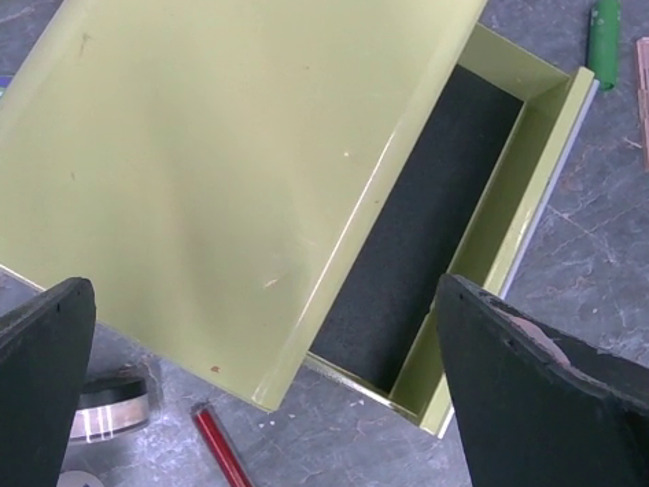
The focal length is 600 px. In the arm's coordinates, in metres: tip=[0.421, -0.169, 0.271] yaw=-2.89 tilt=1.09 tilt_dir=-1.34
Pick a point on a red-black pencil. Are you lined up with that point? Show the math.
Red-black pencil: pixel (210, 430)
Spot straight below the gripper: (258, 306)
Error right in the picture ≈ -0.029 m
Error up in the picture ≈ -0.068 m
Picture right, in the arm's axes = (cos(yaw), sin(yaw)) = (cos(-2.89), sin(-2.89)) = (-0.969, -0.249)
Picture up, in the arm's axes = (-sin(yaw), cos(yaw)) = (0.249, -0.969)
Move = error right × picture right + error up × picture up = -0.029 × (-0.969, -0.249) + (-0.068) × (0.249, -0.969) = (0.011, 0.073) m
Goal = tip + move = (0.421, -0.169) + (0.011, 0.073) = (0.432, -0.096) m
Distance to move = √(0.011² + 0.073²) = 0.074 m
Lined up (within 0.02 m)? 0.074 ≥ 0.02, so no
